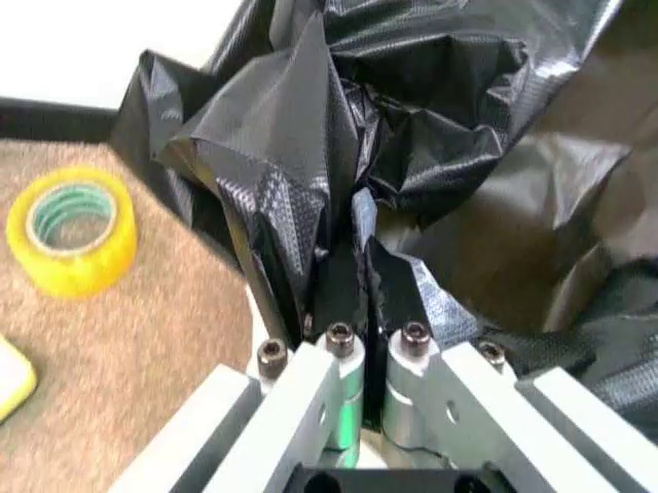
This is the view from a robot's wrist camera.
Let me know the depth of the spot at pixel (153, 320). About 39.9 centimetres.
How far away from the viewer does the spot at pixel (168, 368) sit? About 38.1 centimetres.
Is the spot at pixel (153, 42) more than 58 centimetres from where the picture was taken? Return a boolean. False
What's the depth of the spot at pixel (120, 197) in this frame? About 41.4 centimetres.
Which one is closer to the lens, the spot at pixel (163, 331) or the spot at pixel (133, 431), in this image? The spot at pixel (133, 431).
